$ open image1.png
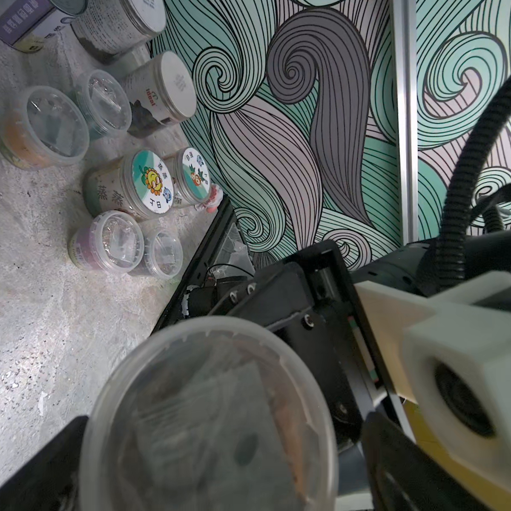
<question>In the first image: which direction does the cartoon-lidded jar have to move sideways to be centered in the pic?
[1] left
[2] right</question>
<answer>2</answer>
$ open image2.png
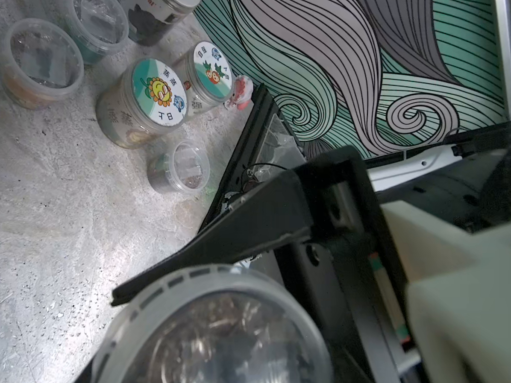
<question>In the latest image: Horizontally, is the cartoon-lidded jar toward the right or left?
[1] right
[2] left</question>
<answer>2</answer>
